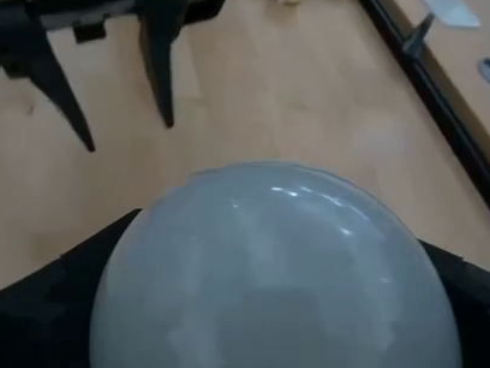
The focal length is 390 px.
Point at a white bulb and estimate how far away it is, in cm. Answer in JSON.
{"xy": [269, 273], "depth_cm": 6.3}
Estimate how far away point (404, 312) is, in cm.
6.4
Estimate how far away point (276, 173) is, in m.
0.077
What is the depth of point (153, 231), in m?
0.073
